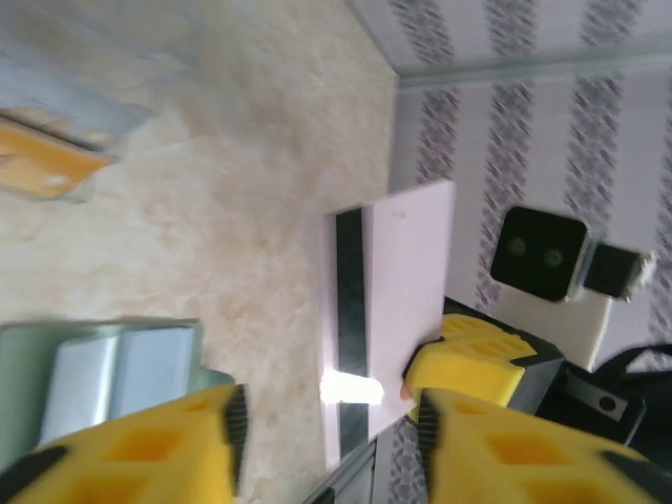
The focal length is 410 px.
Estimate the camera's range to the spot at pixel (x=203, y=378). A rough figure will do. Use a full sentence.
The spot at pixel (x=203, y=378) lies at roughly 37 cm from the camera.

Could you estimate how far the spot at pixel (x=233, y=351) is from the camera? A rough figure will do. Use a full sentence.
The range from the camera to the spot at pixel (x=233, y=351) is 41 cm.

How far does the camera sit from the spot at pixel (x=207, y=411)? A rough figure will do. Use a full sentence.
Along the camera's viewing axis, the spot at pixel (x=207, y=411) is 8 cm out.

The spot at pixel (x=260, y=130) or the spot at pixel (x=315, y=288): which one is farther away from the camera? Use a full sentence.
From the camera's viewpoint, the farther of the spot at pixel (x=260, y=130) and the spot at pixel (x=315, y=288) is the spot at pixel (x=315, y=288).

